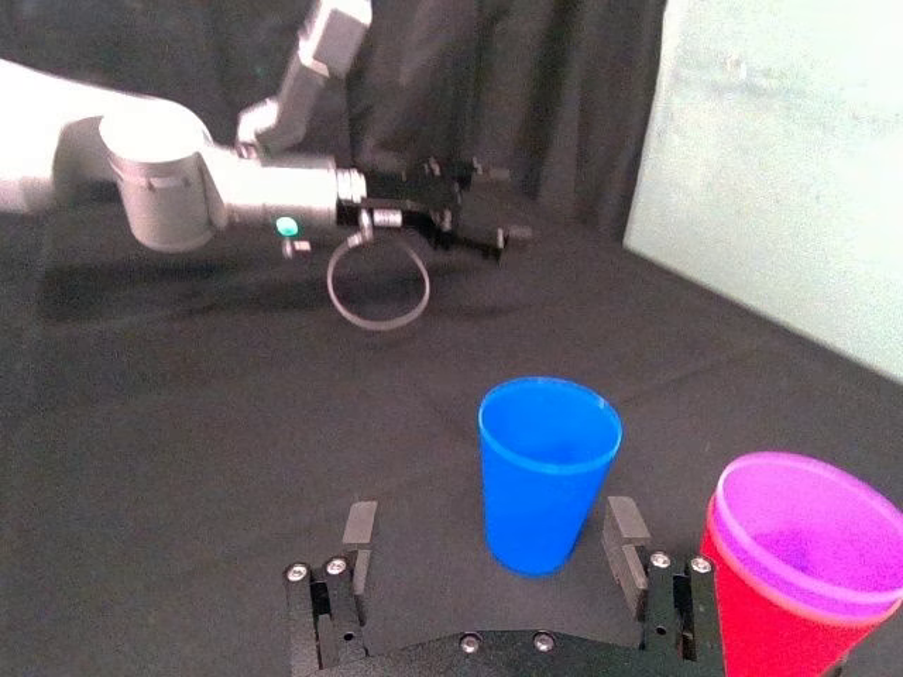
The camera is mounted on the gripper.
For my depth test, please say which of the red cup located at column 762, row 632 and the purple cup located at column 804, row 533 is the farther object.
The purple cup
How wide is the blue cup located at column 549, row 473 where the fingers would close on it? In mm, please. No need to be exact.
55 mm
What's the depth of the blue cup located at column 549, row 473 in this frame? In mm, please. No need to be exact.
224 mm
If you stretched a string from the red cup located at column 762, row 632 straight to the purple cup located at column 804, row 533, how long would it be? In mm, please. No need to be exact.
56 mm
